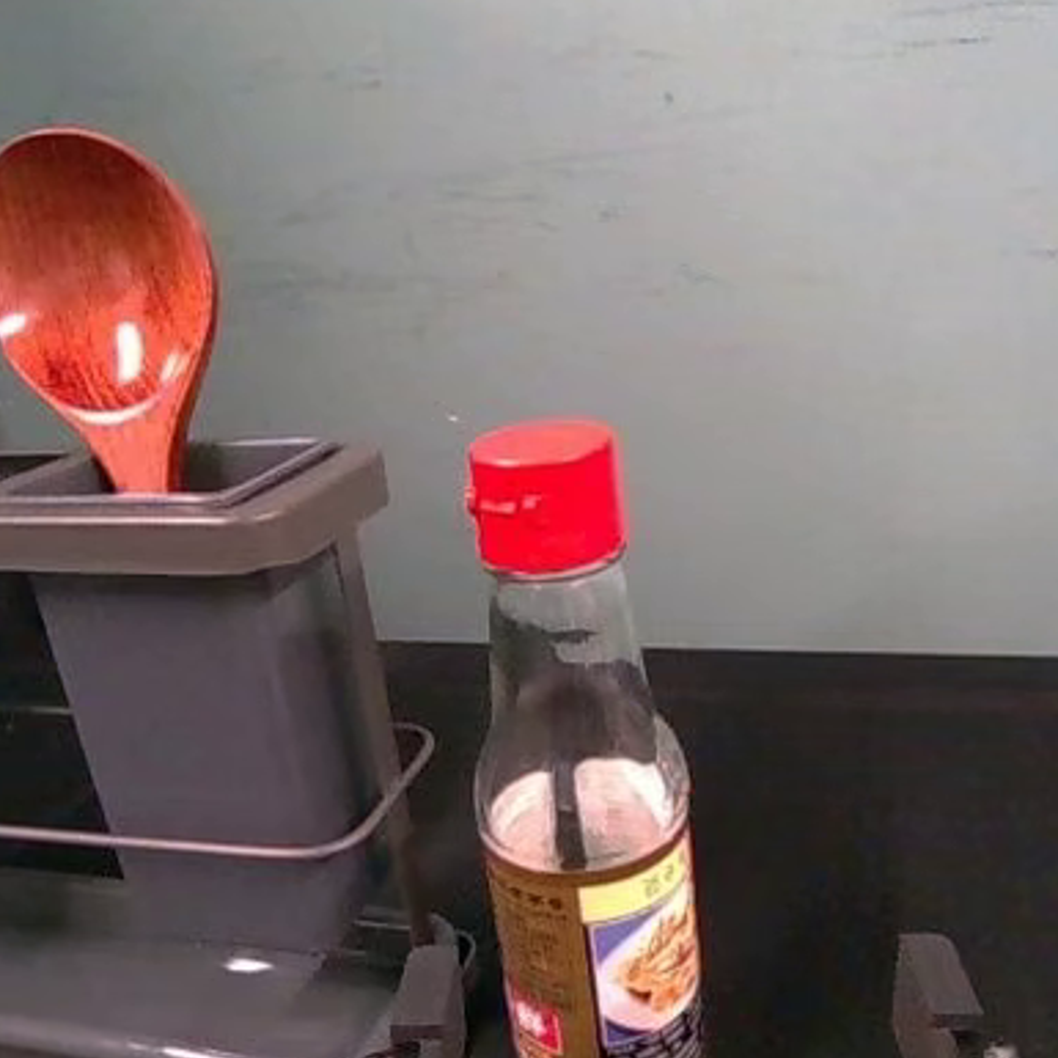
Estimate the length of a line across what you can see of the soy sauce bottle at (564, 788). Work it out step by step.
True size ≈ 4.7 cm
Endpoints: (477, 794), (688, 780)
Size in the image = √((688 - 477)² + (794 - 780)²) = 211 px
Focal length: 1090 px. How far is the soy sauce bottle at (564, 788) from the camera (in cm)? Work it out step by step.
Depth = focal length · true size / size in the image = 1090 · 4.7 / 211 = 24.3 cm
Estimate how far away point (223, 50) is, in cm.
74.6
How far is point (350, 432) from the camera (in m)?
0.842
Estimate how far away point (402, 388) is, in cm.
81.7
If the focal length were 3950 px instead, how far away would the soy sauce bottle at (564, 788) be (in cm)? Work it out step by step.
Depth = focal length · true size / size in the image = 3950 · 4.7 / 211 = 88.0 cm
